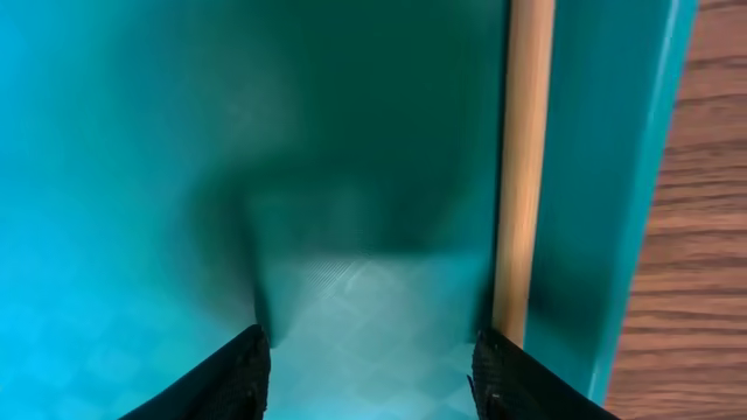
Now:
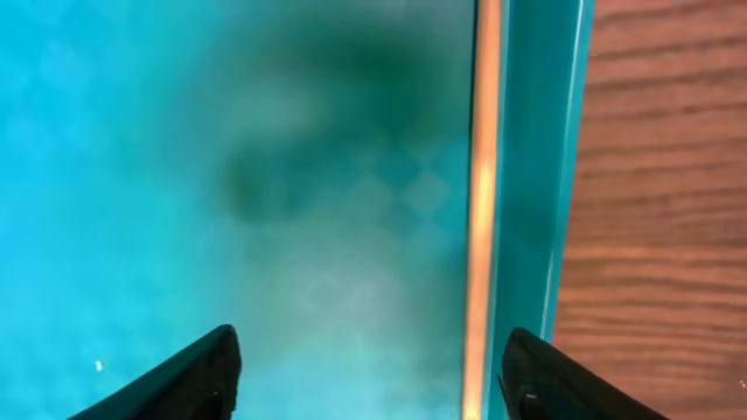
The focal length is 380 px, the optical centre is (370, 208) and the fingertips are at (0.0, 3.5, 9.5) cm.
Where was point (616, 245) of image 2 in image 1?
[705, 213]
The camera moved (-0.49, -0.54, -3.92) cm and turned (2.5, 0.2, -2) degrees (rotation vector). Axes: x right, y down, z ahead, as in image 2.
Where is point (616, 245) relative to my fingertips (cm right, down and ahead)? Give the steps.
Same point in image 1: (705, 213)
Lens distortion: small
Corrected for the turn = (705, 213) rotated by (-2.5, -0.2, 2) degrees = (703, 241)
Shift in x = 703 - 616 = 87 px
Pixels from centre = 703 - 370 = 333 px
Depth = (focal length * move right - pixels from centre * move ahead) / shift = (380 * (-0.49) - 333 * (-3.92)) / 87 = (-186.2 - (-1305.36)) / 87 = 1119.16 / 87 = 12.9 cm
Right of the camera ~ 8.5 cm
Down from the camera ~ 1.3 cm
Offset = (right, down, depth) - fingertips = (8.5, 1.3, 12.9) - (0.0, 3.5, 9.5) = (8.5, -2.2, 3.4) cm
Would closing now pinch that exact spot? no
